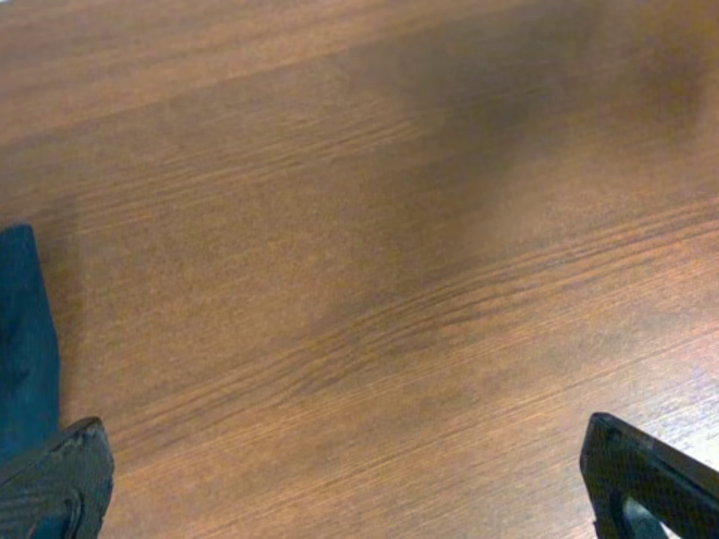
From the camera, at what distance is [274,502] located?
1.051 ft

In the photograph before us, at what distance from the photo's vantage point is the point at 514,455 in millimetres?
342

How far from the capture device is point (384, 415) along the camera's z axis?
344 mm

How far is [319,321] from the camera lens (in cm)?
36.1

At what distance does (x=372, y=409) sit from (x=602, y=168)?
286mm

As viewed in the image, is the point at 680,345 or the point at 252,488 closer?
the point at 252,488

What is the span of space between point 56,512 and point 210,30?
447mm

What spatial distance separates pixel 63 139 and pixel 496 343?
0.381 m

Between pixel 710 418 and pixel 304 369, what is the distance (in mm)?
303

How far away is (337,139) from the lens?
41.0 cm

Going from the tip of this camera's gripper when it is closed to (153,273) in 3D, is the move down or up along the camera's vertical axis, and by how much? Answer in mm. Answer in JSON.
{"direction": "up", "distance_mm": 31}

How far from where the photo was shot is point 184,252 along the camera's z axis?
36.9 centimetres

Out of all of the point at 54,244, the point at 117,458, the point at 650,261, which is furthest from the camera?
the point at 650,261

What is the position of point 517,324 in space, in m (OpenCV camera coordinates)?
(0.120, 0.042, 0.373)

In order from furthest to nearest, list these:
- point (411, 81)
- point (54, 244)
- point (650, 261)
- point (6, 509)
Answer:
point (411, 81) → point (650, 261) → point (54, 244) → point (6, 509)

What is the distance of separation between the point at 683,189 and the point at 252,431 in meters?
0.409

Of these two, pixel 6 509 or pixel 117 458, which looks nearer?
pixel 6 509

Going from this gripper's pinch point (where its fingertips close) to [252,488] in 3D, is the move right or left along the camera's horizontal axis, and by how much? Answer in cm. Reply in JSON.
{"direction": "left", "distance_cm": 6.9}

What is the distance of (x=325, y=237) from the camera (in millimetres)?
382

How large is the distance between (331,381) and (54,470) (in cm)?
27.8

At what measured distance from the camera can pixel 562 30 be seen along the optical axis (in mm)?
468

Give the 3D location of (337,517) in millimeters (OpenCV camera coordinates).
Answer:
(-15, 165, 321)

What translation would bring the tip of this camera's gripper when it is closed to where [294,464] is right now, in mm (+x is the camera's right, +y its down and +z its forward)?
(-42, 99, 234)

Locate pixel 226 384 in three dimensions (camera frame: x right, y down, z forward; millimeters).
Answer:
(-94, 81, 342)

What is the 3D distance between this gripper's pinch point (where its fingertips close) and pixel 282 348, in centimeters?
26.4

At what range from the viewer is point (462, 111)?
0.429 m
